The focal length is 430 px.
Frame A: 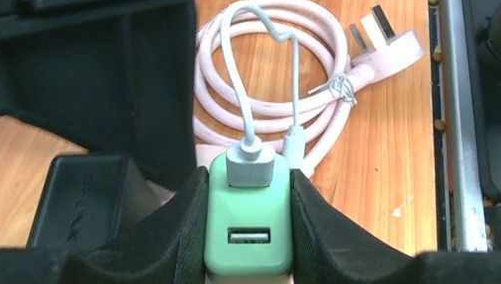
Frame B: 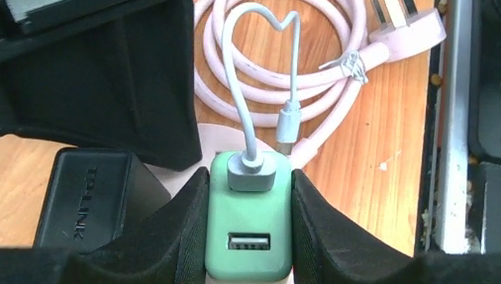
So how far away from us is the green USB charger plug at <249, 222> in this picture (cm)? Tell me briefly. Estimated at 12.2 cm.
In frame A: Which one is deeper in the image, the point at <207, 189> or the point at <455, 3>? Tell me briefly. the point at <455, 3>
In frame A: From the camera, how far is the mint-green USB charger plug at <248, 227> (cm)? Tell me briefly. 12.1 cm, roughly.
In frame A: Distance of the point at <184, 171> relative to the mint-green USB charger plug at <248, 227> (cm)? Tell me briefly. Around 5.7 cm, point to point.
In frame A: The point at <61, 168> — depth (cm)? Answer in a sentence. It's roughly 13.1 cm from the lens.
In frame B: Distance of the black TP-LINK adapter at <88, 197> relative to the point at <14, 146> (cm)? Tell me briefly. Close to 11.4 cm.
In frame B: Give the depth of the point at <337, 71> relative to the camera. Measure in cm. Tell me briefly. 21.4 cm from the camera.
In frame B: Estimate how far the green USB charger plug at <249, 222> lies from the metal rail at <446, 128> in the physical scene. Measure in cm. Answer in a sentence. That's roughly 15.3 cm.
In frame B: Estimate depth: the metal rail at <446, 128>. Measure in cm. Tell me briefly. Around 22.8 cm.
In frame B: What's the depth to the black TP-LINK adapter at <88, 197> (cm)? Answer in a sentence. It's roughly 12.7 cm from the lens.
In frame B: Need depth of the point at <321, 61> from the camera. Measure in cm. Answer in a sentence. The depth is 23.6 cm.
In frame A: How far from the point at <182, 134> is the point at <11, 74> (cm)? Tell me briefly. approx 6.4 cm
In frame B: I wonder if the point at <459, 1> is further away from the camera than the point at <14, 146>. yes
